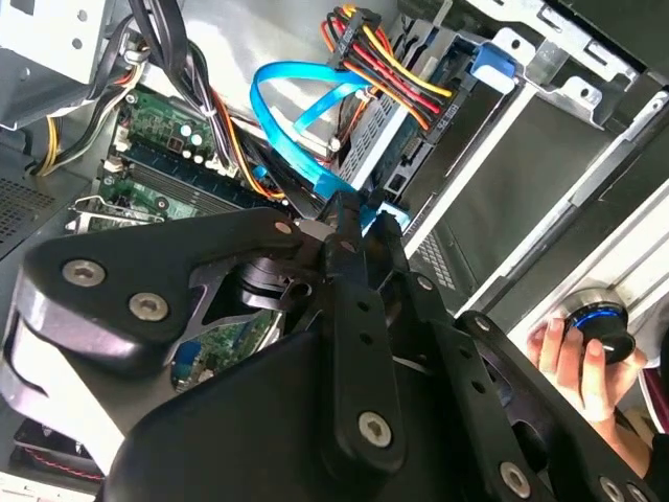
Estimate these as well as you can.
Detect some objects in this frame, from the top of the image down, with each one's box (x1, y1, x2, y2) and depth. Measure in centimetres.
- black power connector: [327, 7, 382, 70], 15.4 cm
- green motherboard: [125, 89, 217, 168], 30.6 cm

